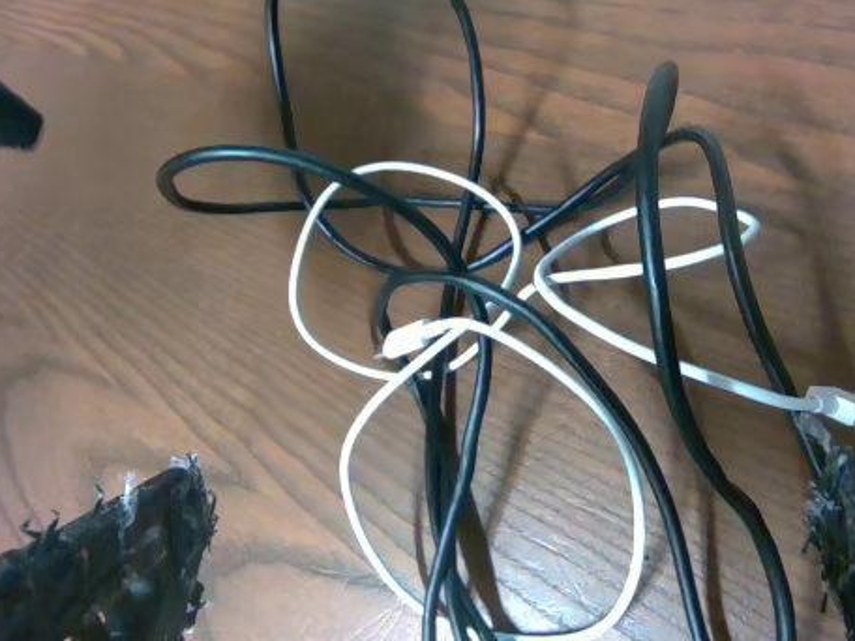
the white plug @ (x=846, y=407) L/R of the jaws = right
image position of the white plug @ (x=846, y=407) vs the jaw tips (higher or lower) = higher
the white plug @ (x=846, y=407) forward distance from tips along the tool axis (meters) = 0.072
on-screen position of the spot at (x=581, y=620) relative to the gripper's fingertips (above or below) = below
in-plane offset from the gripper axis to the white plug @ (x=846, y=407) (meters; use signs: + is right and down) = [0.100, 0.028]
